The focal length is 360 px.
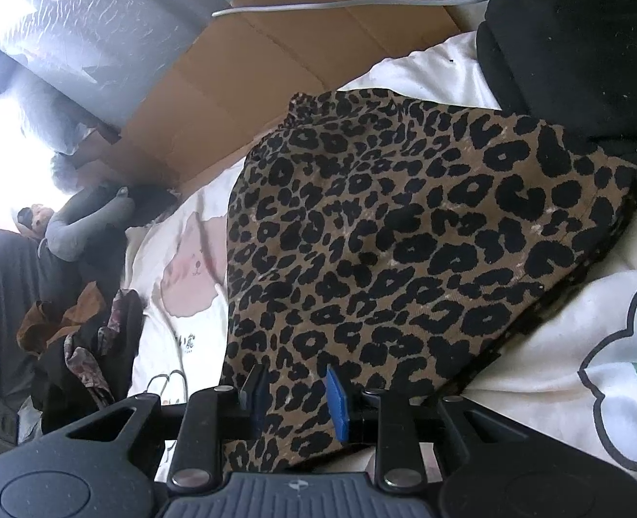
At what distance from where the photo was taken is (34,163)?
0.796 metres

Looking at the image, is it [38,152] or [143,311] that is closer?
[143,311]

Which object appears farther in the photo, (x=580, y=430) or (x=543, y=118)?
(x=543, y=118)

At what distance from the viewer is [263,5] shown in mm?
396

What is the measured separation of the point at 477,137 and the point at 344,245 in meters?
0.129

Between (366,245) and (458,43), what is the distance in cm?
27.5

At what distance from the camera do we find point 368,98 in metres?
0.352

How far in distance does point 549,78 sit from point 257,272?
30.0cm

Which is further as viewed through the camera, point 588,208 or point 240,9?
point 240,9

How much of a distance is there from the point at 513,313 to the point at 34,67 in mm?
1062

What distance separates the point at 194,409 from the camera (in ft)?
0.258

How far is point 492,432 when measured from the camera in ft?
0.228

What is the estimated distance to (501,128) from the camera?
21.0 centimetres

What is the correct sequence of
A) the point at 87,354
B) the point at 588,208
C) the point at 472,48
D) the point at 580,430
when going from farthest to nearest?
the point at 87,354 → the point at 472,48 → the point at 588,208 → the point at 580,430

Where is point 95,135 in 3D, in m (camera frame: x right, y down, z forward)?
(-0.555, -0.326, 0.754)

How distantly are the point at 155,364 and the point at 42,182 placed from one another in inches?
32.26

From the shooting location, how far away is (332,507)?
4.8 cm

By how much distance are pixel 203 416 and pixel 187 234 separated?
0.555 m

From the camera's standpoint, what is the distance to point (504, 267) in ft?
0.608

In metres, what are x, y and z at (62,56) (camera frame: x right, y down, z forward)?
(-0.574, -0.487, 0.579)

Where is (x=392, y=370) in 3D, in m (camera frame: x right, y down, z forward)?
(0.043, 0.063, 0.198)

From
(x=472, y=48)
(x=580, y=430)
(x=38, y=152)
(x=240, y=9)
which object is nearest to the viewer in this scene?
(x=580, y=430)

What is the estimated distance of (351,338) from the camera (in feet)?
0.765
